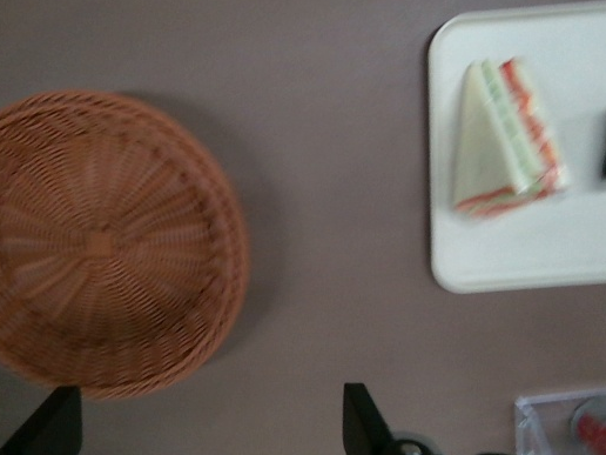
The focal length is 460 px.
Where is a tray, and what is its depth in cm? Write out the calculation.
Position in the image: (556, 248)
Edge pixels: (537, 7), (541, 287)
Size in pixels = √((541 − 537)² + (287 − 7)²) = 280 px
Physical size ≈ 27.3 cm
Depth = focal length × physical size / size in pixels = 460 × 27.3 / 280 = 44.9 cm
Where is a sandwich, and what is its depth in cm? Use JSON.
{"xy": [509, 142], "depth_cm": 38.9}
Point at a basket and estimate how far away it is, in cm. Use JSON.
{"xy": [86, 242], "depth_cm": 46.0}
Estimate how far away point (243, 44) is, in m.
0.430
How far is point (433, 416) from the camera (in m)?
0.501
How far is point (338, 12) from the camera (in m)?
0.422
